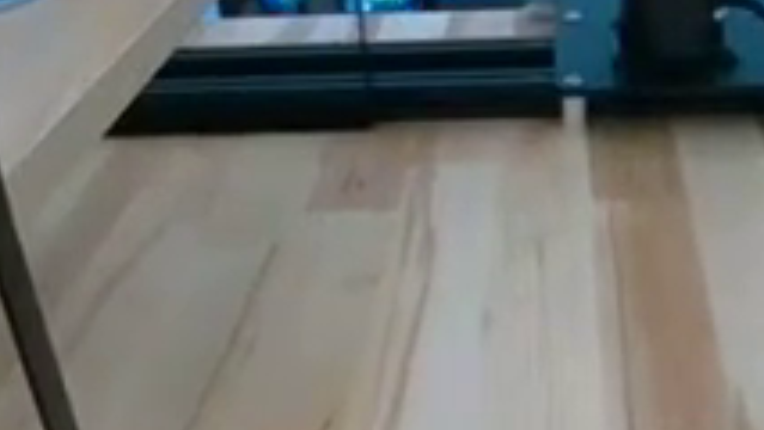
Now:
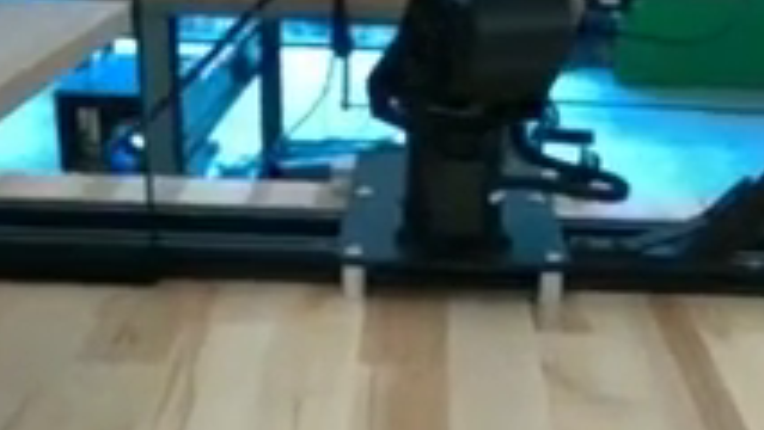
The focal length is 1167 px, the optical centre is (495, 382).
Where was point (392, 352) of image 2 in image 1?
[626, 186]
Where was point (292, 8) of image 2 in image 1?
out of view
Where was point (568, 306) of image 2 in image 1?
out of view
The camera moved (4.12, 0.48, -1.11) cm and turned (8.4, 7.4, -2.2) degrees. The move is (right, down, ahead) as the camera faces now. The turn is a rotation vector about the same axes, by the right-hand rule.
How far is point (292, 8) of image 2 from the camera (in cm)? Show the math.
Match in image 1: out of view, so can't triangulate
Estimated depth ≈ 176.9 cm
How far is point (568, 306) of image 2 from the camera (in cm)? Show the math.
Match in image 1: out of view, so can't triangulate
Estimated depth ≈ 63.8 cm
